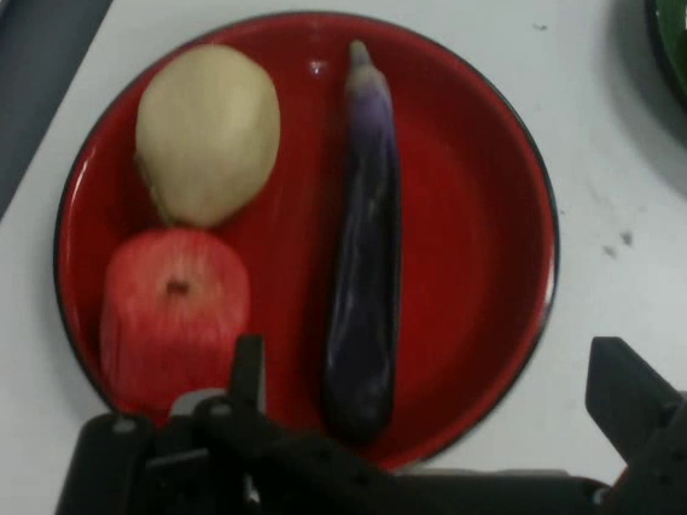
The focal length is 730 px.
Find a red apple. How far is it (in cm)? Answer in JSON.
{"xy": [174, 311], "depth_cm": 31.0}
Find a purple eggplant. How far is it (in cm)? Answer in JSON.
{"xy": [365, 274], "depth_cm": 34.7}
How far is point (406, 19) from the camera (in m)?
0.424
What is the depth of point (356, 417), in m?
0.321
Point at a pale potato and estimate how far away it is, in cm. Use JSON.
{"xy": [207, 132], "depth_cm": 34.6}
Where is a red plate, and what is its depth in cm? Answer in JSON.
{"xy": [471, 215], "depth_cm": 37.5}
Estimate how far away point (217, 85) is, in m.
0.351
